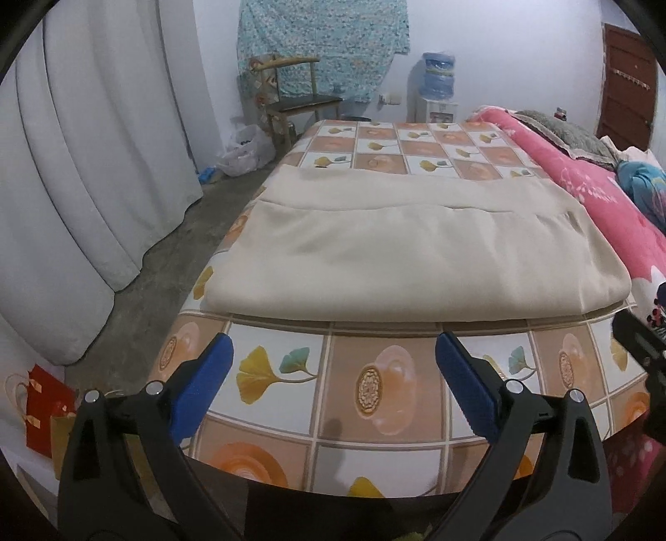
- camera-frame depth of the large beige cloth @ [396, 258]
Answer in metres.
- The large beige cloth @ [396, 258] sits about 0.221 metres away.
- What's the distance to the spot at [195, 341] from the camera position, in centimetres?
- Looks like 21.9 centimetres.
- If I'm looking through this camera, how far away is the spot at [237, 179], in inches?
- Maybe 59.5 inches.
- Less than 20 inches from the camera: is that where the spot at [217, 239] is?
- no
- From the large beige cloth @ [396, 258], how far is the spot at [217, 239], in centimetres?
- Somewhere around 107.4 centimetres.
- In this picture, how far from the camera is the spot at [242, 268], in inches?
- 9.7 inches.
